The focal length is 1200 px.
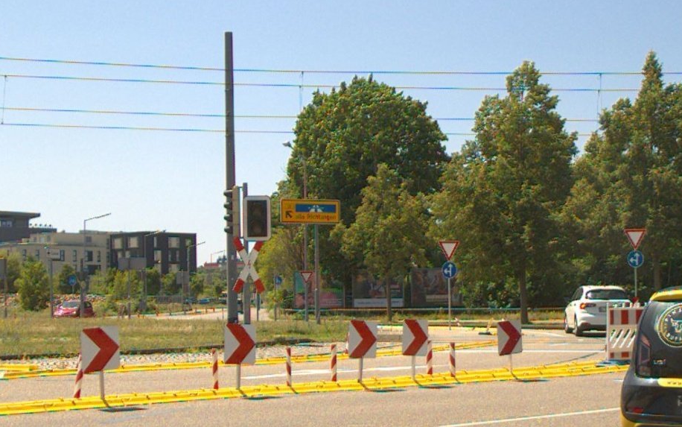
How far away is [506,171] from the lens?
204 feet

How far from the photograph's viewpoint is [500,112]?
216ft

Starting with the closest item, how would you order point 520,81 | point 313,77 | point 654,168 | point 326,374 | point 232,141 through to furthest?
point 326,374 → point 313,77 → point 232,141 → point 654,168 → point 520,81

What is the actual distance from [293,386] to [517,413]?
3.74 metres

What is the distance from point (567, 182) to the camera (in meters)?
63.7

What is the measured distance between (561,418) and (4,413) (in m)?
6.24

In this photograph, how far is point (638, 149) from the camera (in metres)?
56.6

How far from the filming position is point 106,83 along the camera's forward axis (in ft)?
109

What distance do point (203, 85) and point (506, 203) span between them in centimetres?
3111

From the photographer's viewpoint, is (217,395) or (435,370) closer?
(217,395)

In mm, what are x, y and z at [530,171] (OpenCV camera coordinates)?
(10124, -2136, 64277)

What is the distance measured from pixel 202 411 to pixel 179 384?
146 inches

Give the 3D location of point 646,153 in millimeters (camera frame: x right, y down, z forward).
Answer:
(14447, -2719, 56706)

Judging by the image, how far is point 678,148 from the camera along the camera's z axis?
5629 cm

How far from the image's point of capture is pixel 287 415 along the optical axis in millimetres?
13557

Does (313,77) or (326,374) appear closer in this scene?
(326,374)

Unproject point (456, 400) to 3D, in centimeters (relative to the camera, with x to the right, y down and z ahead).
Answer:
(148, 228, 1526)

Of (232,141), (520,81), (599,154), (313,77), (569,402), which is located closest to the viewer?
(569,402)

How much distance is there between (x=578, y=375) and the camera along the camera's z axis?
19075 mm

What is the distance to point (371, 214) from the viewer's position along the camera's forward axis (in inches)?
2827

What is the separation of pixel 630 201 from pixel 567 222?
16.6ft

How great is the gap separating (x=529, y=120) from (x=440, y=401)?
164ft

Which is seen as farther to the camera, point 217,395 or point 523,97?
point 523,97
